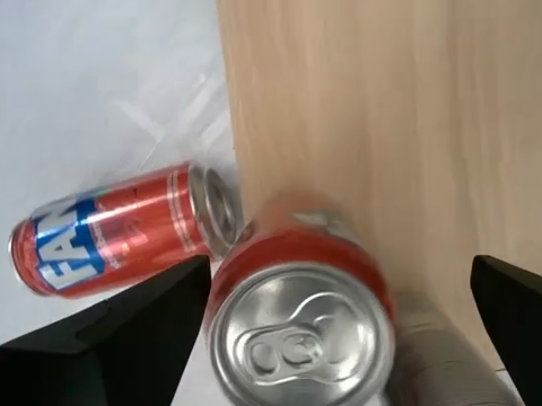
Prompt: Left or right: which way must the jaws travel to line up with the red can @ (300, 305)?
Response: left

